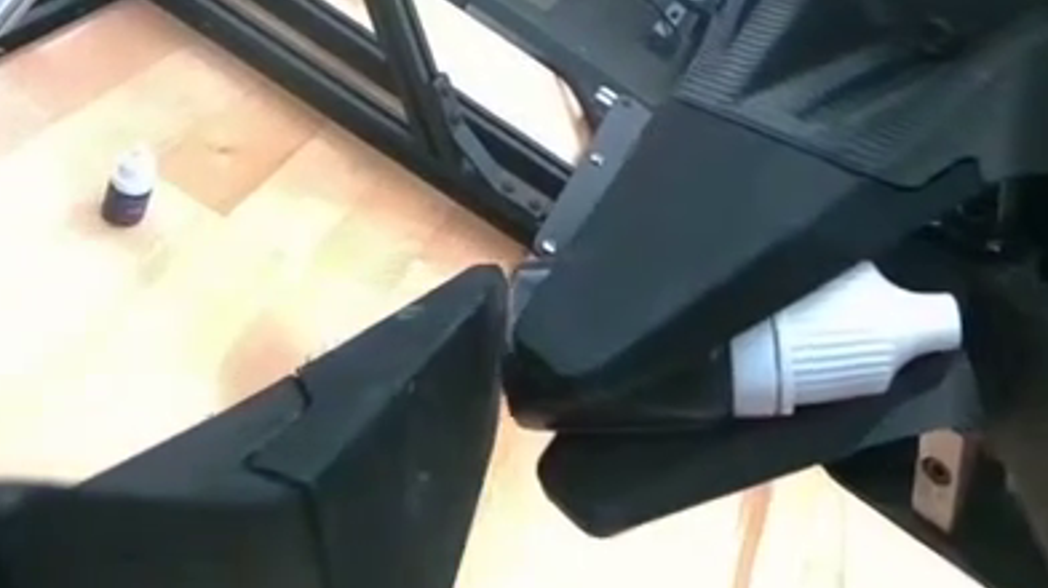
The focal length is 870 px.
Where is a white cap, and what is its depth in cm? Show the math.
Position in the image: (822, 356)
Edge pixels: (734, 408), (928, 294)
Span in the image = sqrt((928 - 734)^2 + (408 - 294)^2) = 225 px
Actual span: about 2.5 cm
Depth = focal length * actual span / span in the image = 870 * 2.5 / 225 = 9.7 cm
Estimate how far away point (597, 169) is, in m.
0.617
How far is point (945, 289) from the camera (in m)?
0.101
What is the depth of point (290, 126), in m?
0.526
